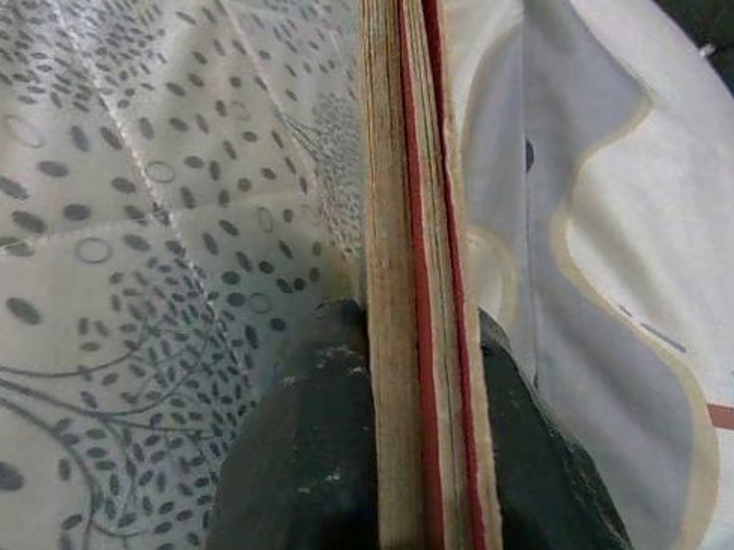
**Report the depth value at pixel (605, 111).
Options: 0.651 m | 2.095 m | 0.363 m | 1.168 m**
0.363 m

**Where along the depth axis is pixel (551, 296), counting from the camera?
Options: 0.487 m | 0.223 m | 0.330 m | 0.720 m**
0.330 m

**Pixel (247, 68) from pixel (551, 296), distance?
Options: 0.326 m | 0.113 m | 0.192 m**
0.192 m

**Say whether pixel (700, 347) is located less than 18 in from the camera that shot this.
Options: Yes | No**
Yes

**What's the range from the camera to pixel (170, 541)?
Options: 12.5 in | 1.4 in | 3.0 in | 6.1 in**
6.1 in

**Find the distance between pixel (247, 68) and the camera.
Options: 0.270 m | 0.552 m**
0.270 m

